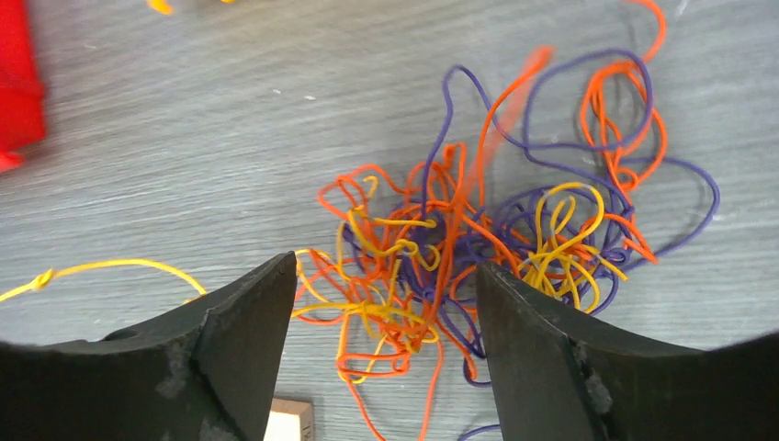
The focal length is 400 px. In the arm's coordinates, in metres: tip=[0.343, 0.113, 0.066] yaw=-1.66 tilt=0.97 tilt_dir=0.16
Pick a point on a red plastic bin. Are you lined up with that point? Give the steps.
Red plastic bin: pixel (23, 130)
Where the gripper would land, going straight down: (413, 261)
Error right in the image: about -0.270 m
Error up in the image: about 0.081 m
Image right, in the arm's axes = (cos(yaw), sin(yaw)) = (cos(-1.66), sin(-1.66)) = (-0.089, -0.996)
Image up, in the arm's axes = (-sin(yaw), cos(yaw)) = (0.996, -0.089)
Move = error right * image right + error up * image up = -0.270 * (-0.089, -0.996) + 0.081 * (0.996, -0.089) = (0.105, 0.262) m
New position = tip + move = (0.343, 0.113) + (0.105, 0.262) = (0.448, 0.375) m
Distance to move = sqrt(0.105^2 + 0.262^2) = 0.282 m
Lined up (within 0.02 m)? 0.282 >= 0.02, so no
